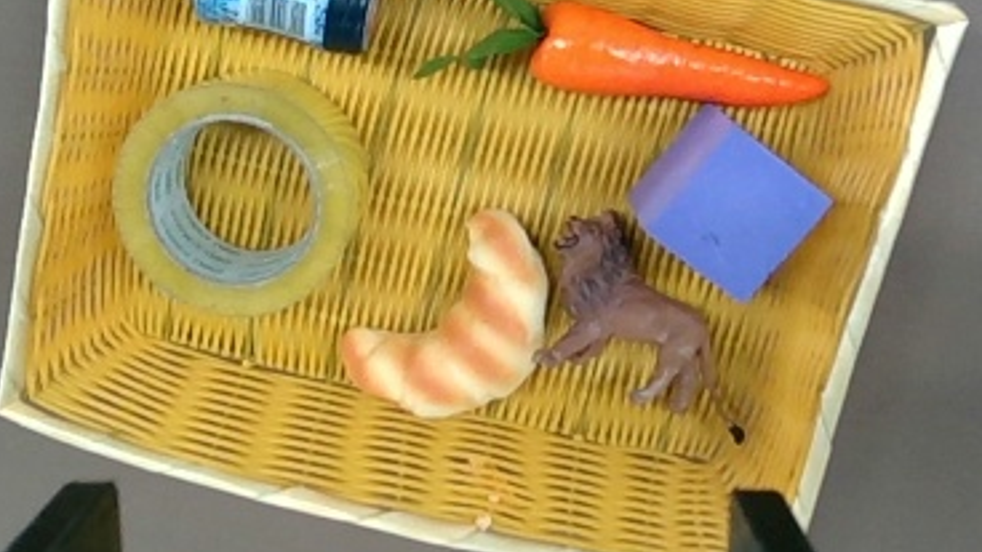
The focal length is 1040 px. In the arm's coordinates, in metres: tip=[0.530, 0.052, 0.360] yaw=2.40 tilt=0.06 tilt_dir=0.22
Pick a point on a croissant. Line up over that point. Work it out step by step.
Croissant: at (457, 366)
Spot straight below the gripper: (498, 139)
Gap right in the picture ≈ -0.020 m
Gap up in the picture ≈ -0.107 m
Picture right, in the arm's axes = (cos(yaw), sin(yaw)) = (cos(2.40), sin(2.40)) = (-0.737, 0.675)
Picture up, in the arm's axes = (-sin(yaw), cos(yaw)) = (-0.675, -0.737)
Move = gap right × picture right + gap up × picture up = -0.020 × (-0.737, 0.675) + (-0.107) × (-0.675, -0.737) = (0.087, 0.065) m
Goal = tip + move = (0.530, 0.052) + (0.087, 0.065) = (0.617, 0.117) m
Distance to move = √(0.087² + 0.065²) = 0.109 m
Lined up before moving (within 0.02 m)? 0.109 ≥ 0.02, so no
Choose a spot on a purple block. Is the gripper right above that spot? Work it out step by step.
Purple block: at (719, 198)
Spot straight below the gripper: (498, 139)
Gap right in the picture ≈ 0.098 m
Gap up in the picture ≈ -0.017 m
Picture right, in the arm's axes = (cos(yaw), sin(yaw)) = (cos(2.40), sin(2.40)) = (-0.737, 0.675)
Picture up, in the arm's axes = (-sin(yaw), cos(yaw)) = (-0.675, -0.737)
Move = gap right × picture right + gap up × picture up = 0.098 × (-0.737, 0.675) + (-0.017) × (-0.675, -0.737) = (-0.061, 0.079) m
Goal = tip + move = (0.530, 0.052) + (-0.061, 0.079) = (0.469, 0.131) m
Distance to move = √((-0.061)² + 0.079²) = 0.100 m
Lined up (within 0.02 m)? 0.100 ≥ 0.02, so no
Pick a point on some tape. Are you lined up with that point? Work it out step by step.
Tape: at (209, 273)
Spot straight below the gripper: (498, 139)
Gap right in the picture ≈ -0.137 m
Gap up in the picture ≈ -0.056 m
Picture right, in the arm's axes = (cos(yaw), sin(yaw)) = (cos(2.40), sin(2.40)) = (-0.737, 0.675)
Picture up, in the arm's axes = (-sin(yaw), cos(yaw)) = (-0.675, -0.737)
Move = gap right × picture right + gap up × picture up = -0.137 × (-0.737, 0.675) + (-0.056) × (-0.675, -0.737) = (0.139, -0.051) m
Goal = tip + move = (0.530, 0.052) + (0.139, -0.051) = (0.669, 0.001) m
Distance to move = √(0.139² + (-0.051)²) = 0.148 m
Lined up (within 0.02 m)? 0.148 ≥ 0.02, so no
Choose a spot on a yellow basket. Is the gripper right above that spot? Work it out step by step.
Yellow basket: at (577, 478)
Spot straight below the gripper: (498, 139)
Gap right in the picture ≈ 0.038 m
Gap up in the picture ≈ -0.170 m
Picture right, in the arm's axes = (cos(yaw), sin(yaw)) = (cos(2.40), sin(2.40)) = (-0.737, 0.675)
Picture up, in the arm's axes = (-sin(yaw), cos(yaw)) = (-0.675, -0.737)
Move = gap right × picture right + gap up × picture up = 0.038 × (-0.737, 0.675) + (-0.170) × (-0.675, -0.737) = (0.087, 0.151) m
Goal = tip + move = (0.530, 0.052) + (0.087, 0.151) = (0.617, 0.203) m
Distance to move = √(0.087² + 0.151²) = 0.174 m
Lined up (within 0.02 m)? 0.174 ≥ 0.02, so no
